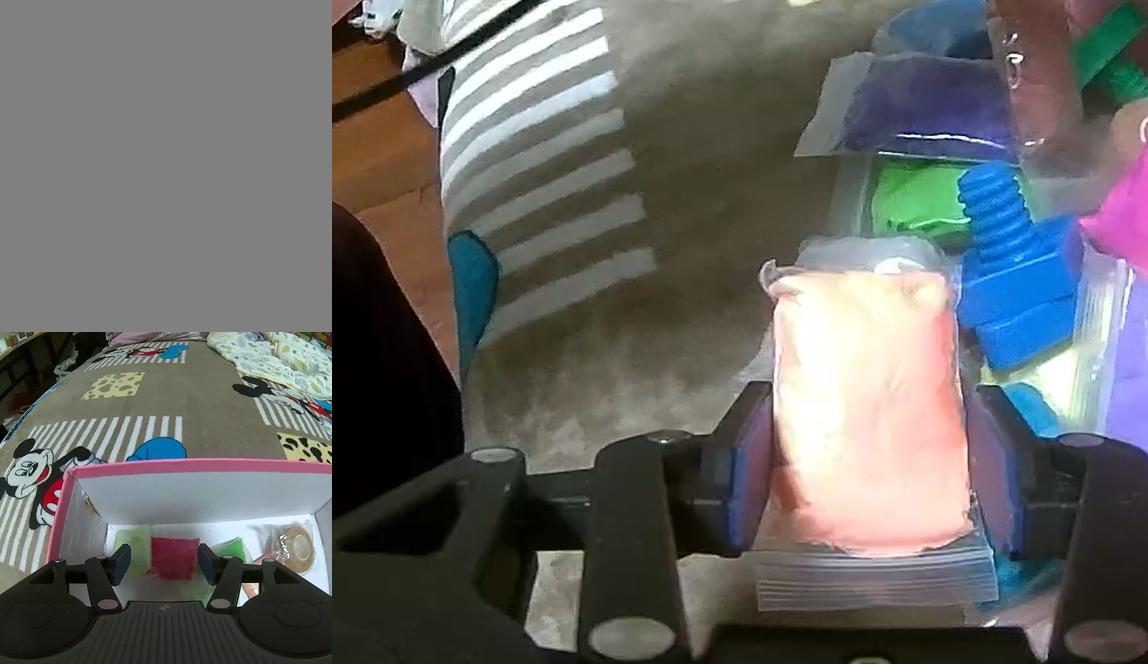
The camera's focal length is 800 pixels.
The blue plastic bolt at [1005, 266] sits 7.5 inches from the camera.
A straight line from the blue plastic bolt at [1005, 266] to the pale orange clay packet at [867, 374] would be 3.1 inches long.
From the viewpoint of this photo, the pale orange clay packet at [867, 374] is 5.1 inches away.
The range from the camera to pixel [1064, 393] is 7.6 inches.
